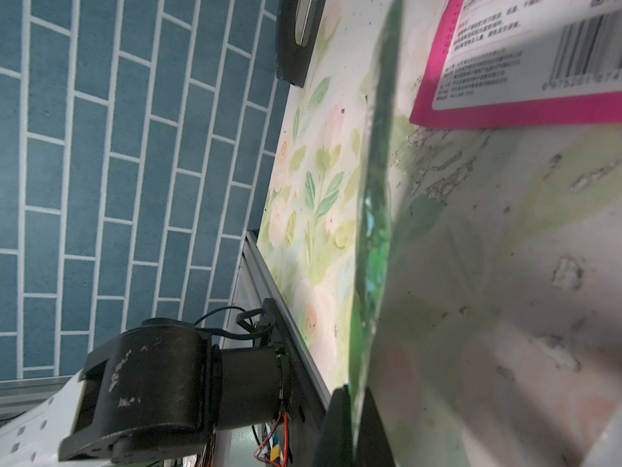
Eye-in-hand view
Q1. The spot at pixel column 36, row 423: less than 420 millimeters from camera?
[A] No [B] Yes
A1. [B]

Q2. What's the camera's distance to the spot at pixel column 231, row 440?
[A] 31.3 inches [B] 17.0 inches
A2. [B]

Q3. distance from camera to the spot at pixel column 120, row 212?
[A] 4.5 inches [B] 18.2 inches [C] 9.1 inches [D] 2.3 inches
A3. [B]

